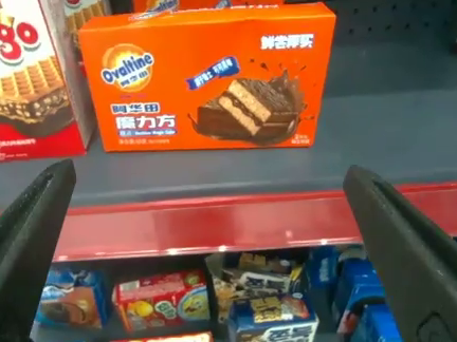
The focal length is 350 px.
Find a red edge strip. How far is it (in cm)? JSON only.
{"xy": [247, 222], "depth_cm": 23.3}
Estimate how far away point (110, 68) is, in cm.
23.3
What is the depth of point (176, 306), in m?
0.545
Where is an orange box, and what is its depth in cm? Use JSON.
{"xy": [206, 77], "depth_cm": 23.7}
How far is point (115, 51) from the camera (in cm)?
22.7
